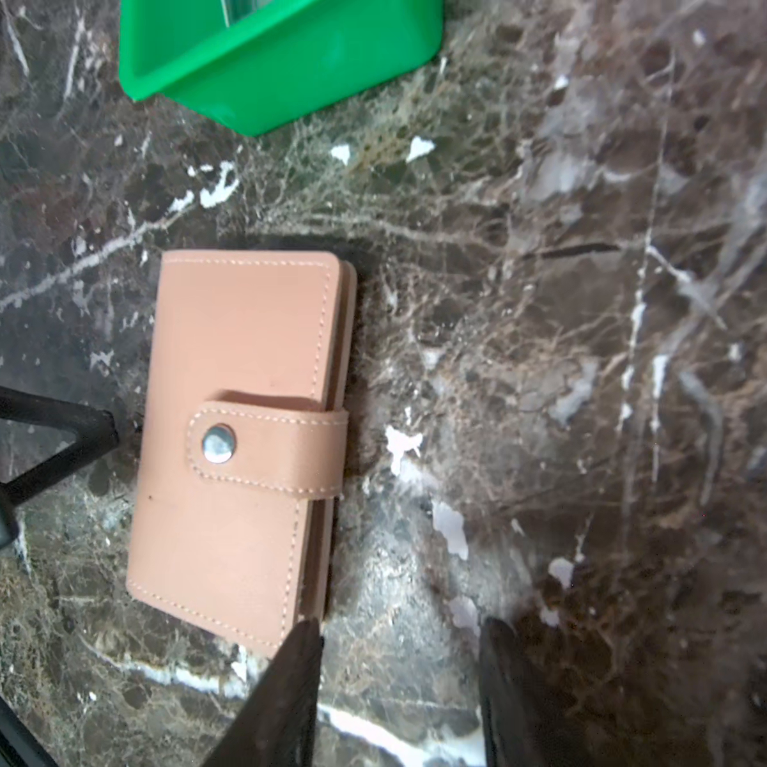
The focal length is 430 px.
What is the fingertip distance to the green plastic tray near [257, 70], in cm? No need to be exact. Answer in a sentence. Right now, the green plastic tray is 14 cm from the gripper tips.
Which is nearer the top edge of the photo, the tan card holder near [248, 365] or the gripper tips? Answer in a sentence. The tan card holder near [248, 365] is closer to the top edge than the gripper tips.
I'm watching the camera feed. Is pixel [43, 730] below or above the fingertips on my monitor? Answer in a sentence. Pixel [43, 730] appears below the fingertips in the frame.
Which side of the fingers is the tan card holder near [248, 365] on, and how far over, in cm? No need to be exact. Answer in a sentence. The side offset from the fingertips to the tan card holder works out to 4 cm left.
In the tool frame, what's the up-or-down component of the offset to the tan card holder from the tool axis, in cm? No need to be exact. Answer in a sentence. In the gripper's frame, the tan card holder sits relative to its pointing line, up or down, at 4 cm up.
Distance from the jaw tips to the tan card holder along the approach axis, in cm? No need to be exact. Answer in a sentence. The tan card holder lies ahead of the gripper tips, along the gripper axis, by 5 cm.
